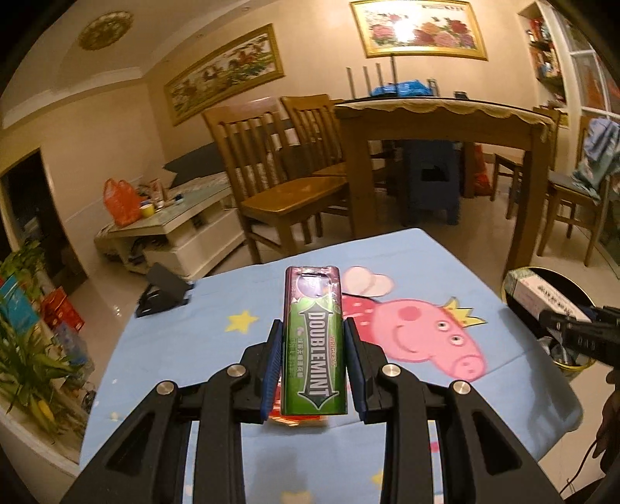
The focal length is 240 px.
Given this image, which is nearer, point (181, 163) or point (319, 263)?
point (319, 263)

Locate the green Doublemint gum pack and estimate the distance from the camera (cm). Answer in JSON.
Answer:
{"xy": [314, 349], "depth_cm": 10.2}

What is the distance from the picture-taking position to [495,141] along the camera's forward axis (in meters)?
0.534

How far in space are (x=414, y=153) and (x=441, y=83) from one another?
112.6cm

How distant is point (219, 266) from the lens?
4.800 feet

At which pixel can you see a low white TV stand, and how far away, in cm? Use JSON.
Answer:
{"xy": [174, 228], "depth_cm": 118.6}

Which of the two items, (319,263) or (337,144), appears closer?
(319,263)

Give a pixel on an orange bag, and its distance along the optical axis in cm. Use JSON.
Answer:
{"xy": [120, 197], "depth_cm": 137.8}

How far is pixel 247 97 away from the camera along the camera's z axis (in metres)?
2.106

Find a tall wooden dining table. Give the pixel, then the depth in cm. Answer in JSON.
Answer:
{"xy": [438, 116], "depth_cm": 57.8}

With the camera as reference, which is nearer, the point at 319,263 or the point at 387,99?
the point at 319,263

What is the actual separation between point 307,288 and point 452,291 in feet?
0.885

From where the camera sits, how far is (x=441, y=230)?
1334 millimetres

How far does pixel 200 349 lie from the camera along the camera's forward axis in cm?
29.8

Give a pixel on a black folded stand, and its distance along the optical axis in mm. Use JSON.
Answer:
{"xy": [163, 295], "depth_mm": 416}

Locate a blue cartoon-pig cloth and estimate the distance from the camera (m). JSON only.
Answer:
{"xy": [194, 349], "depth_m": 0.300}

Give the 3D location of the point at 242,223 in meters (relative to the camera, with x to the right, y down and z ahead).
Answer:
(-0.350, -0.223, 1.150)

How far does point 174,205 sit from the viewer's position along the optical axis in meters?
1.379

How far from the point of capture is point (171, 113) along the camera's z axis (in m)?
2.469

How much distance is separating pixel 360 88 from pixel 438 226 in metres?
1.500

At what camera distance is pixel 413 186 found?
1290mm

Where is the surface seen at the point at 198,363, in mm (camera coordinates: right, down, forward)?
(-152, 129, 277)

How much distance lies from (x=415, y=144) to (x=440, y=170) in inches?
9.25
